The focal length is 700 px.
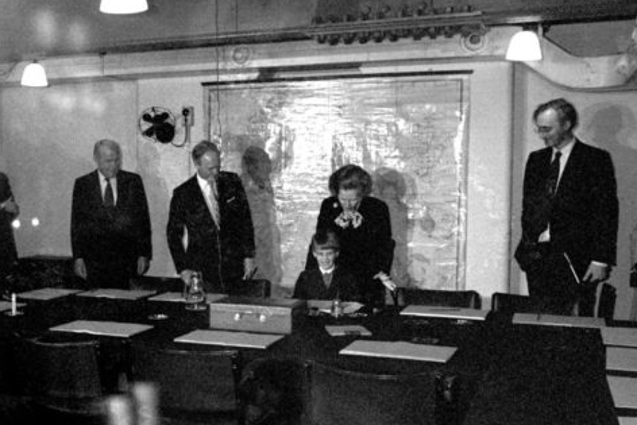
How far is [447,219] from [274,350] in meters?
2.73

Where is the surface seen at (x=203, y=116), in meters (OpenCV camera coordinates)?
(-0.93, -0.77, 5.63)

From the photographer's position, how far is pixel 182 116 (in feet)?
18.7

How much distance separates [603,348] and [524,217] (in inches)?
72.5

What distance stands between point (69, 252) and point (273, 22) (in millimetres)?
3633

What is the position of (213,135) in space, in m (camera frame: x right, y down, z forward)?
(-0.84, -0.62, 5.60)

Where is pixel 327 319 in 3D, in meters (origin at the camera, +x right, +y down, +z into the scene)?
(0.04, 0.45, 2.94)

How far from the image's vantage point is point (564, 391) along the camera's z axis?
6.21ft

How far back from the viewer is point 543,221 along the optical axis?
4.05 meters

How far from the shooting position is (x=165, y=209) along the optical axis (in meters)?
5.85

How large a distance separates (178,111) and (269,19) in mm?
2237

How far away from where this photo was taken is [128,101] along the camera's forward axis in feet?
19.6

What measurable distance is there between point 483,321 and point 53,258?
14.7ft

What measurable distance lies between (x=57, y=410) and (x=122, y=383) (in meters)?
0.33

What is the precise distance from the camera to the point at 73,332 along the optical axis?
2679 millimetres

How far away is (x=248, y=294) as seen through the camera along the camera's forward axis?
12.6 feet

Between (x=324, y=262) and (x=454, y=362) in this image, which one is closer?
(x=454, y=362)

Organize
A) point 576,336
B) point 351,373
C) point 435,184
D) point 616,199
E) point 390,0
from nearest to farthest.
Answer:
point 351,373 → point 576,336 → point 390,0 → point 616,199 → point 435,184

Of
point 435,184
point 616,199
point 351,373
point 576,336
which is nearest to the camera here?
point 351,373

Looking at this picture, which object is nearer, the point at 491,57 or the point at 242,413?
the point at 242,413

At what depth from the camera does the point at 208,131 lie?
561 centimetres

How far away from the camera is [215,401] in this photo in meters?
2.23

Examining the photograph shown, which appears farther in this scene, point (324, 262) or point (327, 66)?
point (327, 66)
